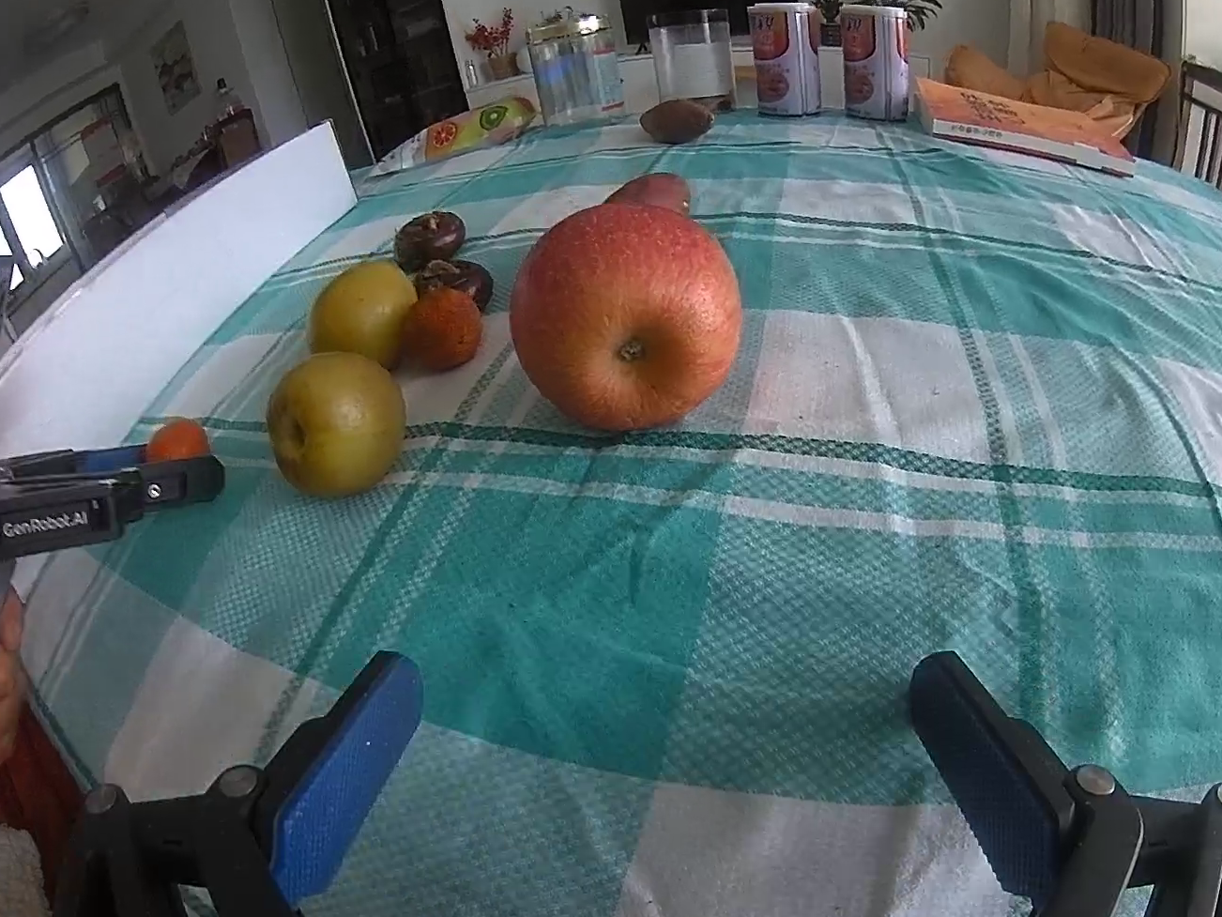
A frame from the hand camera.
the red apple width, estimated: 6 cm.
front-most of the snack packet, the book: The book.
